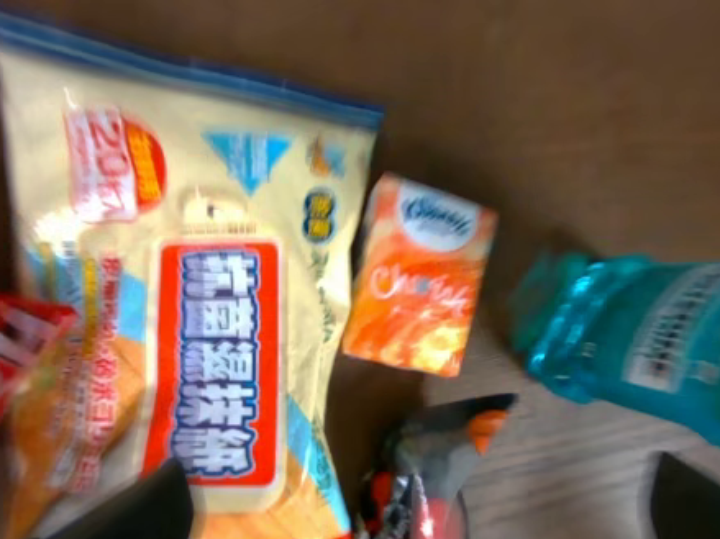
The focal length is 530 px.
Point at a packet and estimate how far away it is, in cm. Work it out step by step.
Location: (432, 230)
Opposite edges: (393, 366), (438, 191)
Size in pixels = √((438 − 393)² + (366 − 191)²) = 181 px
Actual size ≈ 7.5 cm
Depth = focal length × actual size / size in pixels = 530 × 7.5 / 181 = 22.0 cm
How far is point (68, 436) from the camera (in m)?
0.178
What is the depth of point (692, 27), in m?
0.300
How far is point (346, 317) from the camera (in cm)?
20.9
